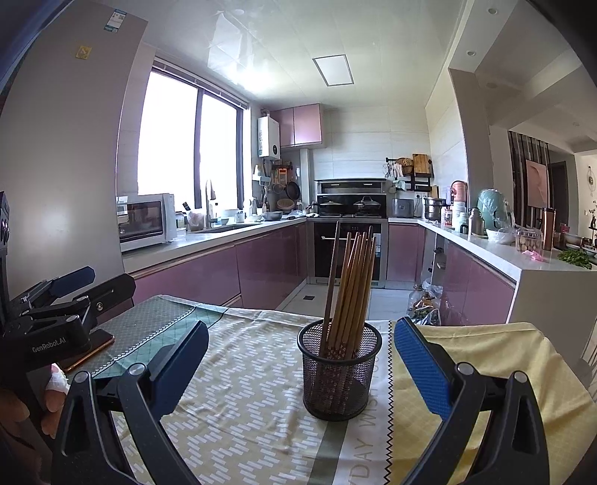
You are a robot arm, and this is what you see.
[INFO] spatial distance the tablecloth @ (x=261, y=403) to the spot at (x=306, y=191): 2.95 m
[INFO] farther from viewpoint the tablecloth @ (x=261, y=403) vs the spot at (x=471, y=161): the spot at (x=471, y=161)
[INFO] the spot at (x=410, y=107) camera distance: 2.29 m
[INFO] the spot at (x=310, y=259)-the spot at (x=281, y=246) closer to camera: the spot at (x=281, y=246)
[INFO] the spot at (x=306, y=191) observed depth: 2.99 m
